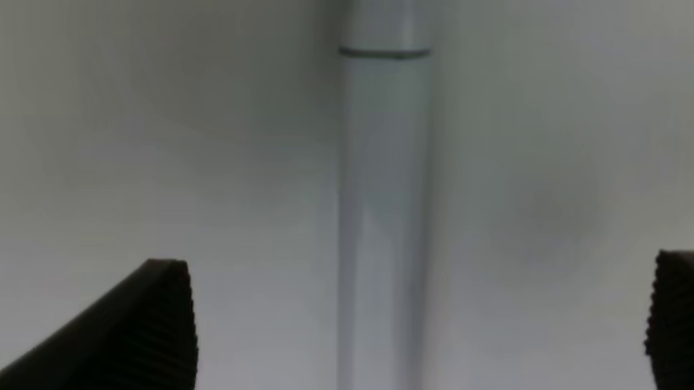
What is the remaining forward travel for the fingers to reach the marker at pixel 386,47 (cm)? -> 2.2
